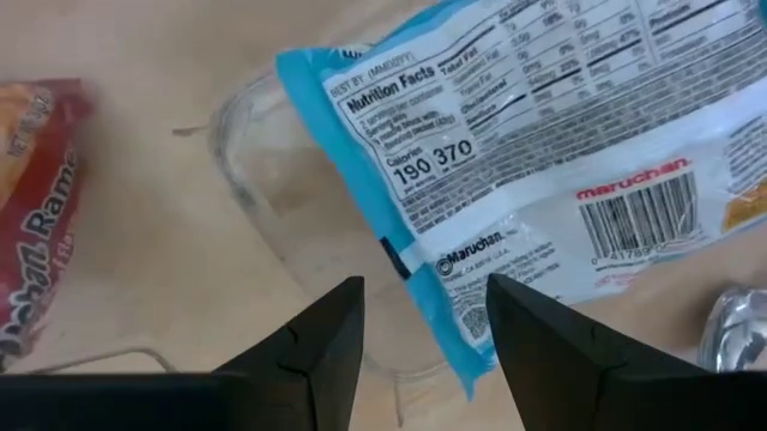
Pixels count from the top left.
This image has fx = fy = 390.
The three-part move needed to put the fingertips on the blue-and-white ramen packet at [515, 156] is three centimetres to the right, three centimetres up and two centimetres forward.
